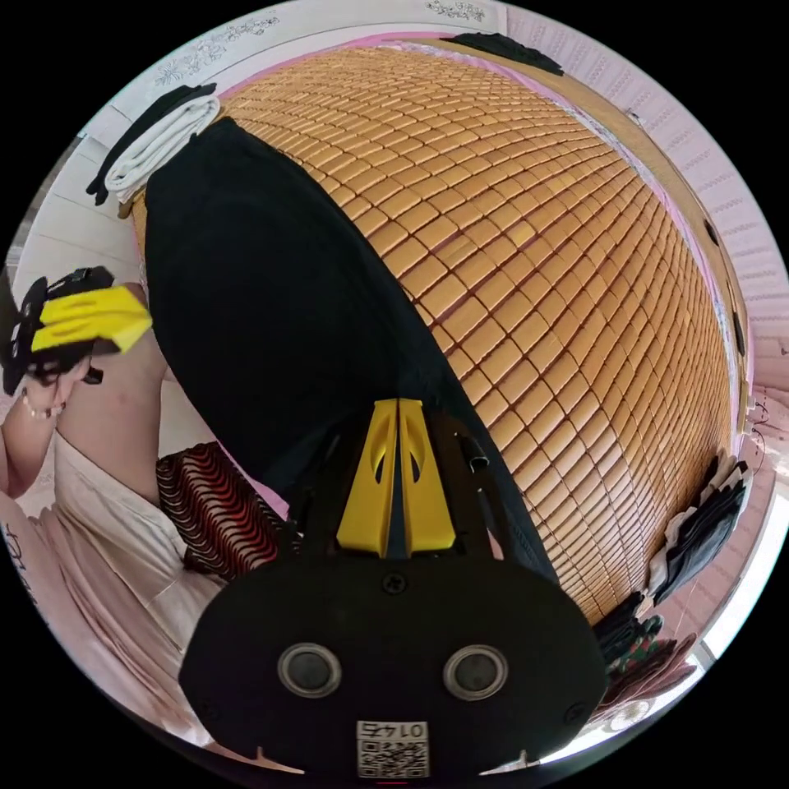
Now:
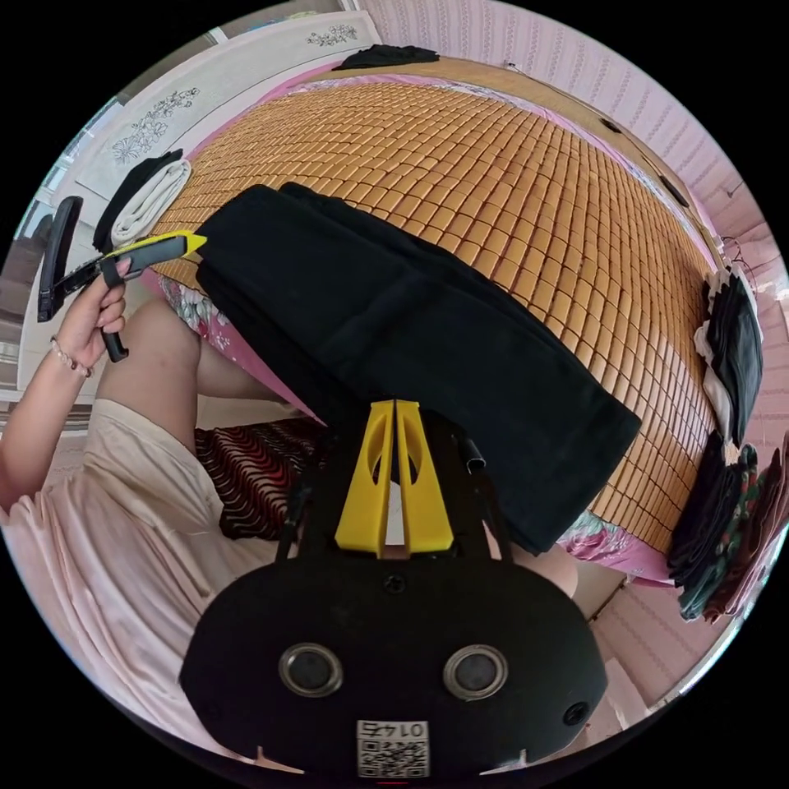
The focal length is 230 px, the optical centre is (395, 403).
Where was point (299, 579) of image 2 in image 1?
on the gripper
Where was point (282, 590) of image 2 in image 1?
on the gripper
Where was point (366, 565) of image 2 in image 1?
on the gripper
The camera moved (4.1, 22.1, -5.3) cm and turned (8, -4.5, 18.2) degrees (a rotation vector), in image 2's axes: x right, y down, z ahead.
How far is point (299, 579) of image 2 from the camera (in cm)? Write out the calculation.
In image 1: it moves with the camera, so can't triangulate
Depth by eye ~ 4.3 cm
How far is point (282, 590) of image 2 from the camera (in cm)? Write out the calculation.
In image 1: it moves with the camera, so can't triangulate
Depth by eye ~ 4.0 cm
